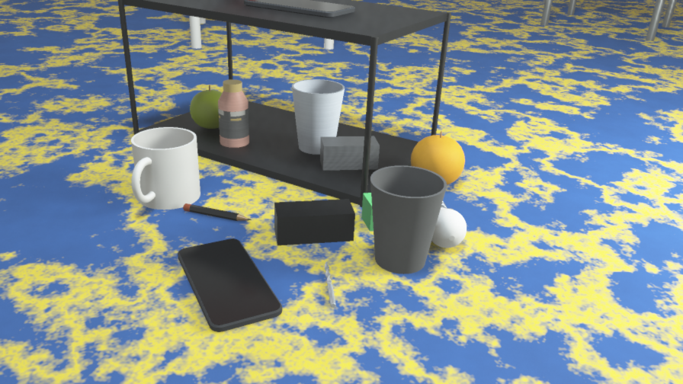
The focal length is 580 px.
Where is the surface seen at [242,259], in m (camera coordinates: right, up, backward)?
(-0.112, -0.077, -0.655)

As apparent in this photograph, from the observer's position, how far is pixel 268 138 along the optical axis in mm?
989

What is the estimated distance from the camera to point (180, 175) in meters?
0.757

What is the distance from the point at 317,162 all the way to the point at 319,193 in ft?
0.286

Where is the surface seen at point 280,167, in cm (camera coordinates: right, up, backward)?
(-9.3, 3.8, -88.2)

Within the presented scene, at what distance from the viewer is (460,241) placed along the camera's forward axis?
2.298ft

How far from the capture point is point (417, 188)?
679 millimetres

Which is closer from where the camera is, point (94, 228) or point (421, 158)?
point (94, 228)

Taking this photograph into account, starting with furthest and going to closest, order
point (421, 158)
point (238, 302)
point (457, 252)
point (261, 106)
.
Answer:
point (261, 106), point (421, 158), point (457, 252), point (238, 302)

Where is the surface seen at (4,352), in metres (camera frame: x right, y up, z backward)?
(-0.303, -0.144, -0.517)

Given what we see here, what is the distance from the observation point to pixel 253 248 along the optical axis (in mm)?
693

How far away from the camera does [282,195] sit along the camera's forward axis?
82.3cm

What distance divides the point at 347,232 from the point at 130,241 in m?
0.262

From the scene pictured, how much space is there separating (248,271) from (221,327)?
0.094 metres

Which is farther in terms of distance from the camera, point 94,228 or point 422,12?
point 422,12

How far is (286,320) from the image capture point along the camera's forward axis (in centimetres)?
57.5

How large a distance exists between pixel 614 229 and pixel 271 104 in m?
0.706

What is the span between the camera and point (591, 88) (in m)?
1.431

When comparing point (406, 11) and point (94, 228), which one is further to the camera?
point (406, 11)

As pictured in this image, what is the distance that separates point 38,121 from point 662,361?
103.1 centimetres

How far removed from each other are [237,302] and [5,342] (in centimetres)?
21.2

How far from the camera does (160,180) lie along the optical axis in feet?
2.460

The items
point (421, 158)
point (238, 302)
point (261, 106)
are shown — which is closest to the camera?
point (238, 302)
